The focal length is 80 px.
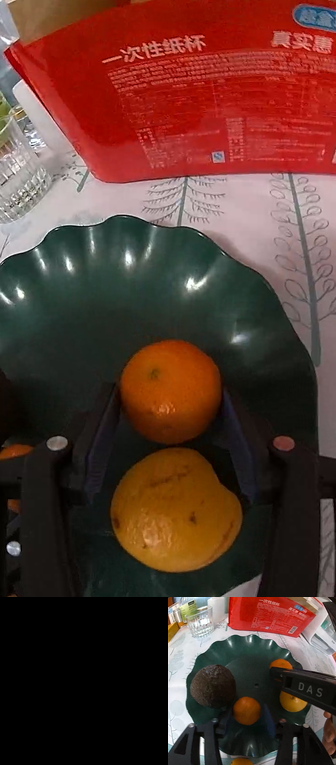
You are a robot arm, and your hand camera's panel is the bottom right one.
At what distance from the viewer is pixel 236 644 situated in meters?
0.167

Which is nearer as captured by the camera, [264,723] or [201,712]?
[201,712]

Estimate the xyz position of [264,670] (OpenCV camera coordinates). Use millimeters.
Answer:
(26, -22, 165)

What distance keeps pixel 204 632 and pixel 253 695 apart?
0.225 m

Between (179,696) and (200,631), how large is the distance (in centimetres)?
18.6

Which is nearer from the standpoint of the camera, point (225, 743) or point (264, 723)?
point (225, 743)

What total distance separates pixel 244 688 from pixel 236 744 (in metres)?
0.095

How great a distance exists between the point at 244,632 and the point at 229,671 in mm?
179

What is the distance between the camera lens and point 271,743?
10.2cm

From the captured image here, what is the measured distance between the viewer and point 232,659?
16.2 cm

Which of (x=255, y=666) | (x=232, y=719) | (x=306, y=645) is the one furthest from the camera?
(x=306, y=645)

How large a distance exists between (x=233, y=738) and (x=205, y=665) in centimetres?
13.5

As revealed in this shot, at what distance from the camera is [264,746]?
98 millimetres

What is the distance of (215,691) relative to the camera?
8.7cm

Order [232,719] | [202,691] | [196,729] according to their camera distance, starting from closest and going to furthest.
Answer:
1. [196,729]
2. [202,691]
3. [232,719]

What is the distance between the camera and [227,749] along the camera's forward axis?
8.3cm

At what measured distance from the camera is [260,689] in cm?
14.7

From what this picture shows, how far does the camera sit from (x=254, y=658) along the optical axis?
17.1 centimetres

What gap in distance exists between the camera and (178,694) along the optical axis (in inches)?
4.57

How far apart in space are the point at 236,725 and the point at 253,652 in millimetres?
149

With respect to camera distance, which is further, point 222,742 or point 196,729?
point 222,742

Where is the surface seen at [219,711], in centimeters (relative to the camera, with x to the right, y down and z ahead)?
(-5.2, 4.9, 11.9)

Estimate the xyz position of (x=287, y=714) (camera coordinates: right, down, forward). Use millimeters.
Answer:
(68, 63, 135)
